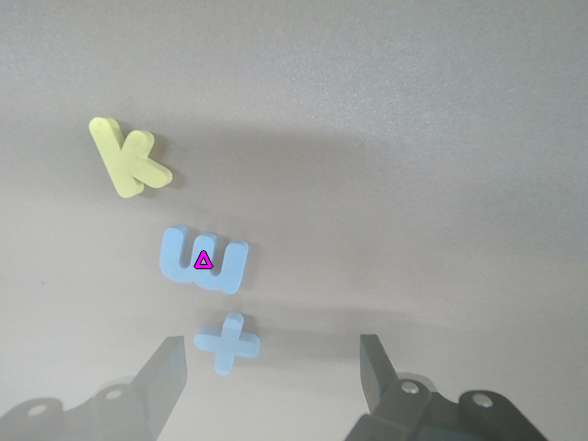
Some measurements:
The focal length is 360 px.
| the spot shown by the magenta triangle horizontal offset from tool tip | 1.1 inches left |
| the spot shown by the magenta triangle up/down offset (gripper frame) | 1.8 inches up |
